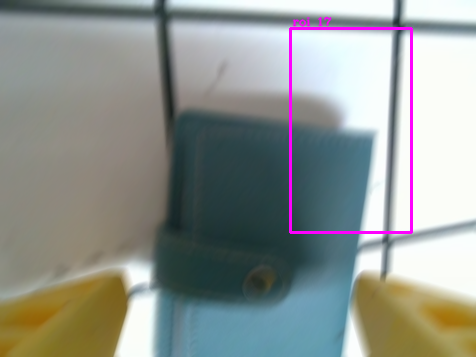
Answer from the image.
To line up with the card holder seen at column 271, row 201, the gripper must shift right.
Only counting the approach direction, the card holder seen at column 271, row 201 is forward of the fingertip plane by 1.9 cm.
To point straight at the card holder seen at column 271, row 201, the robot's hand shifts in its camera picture up.
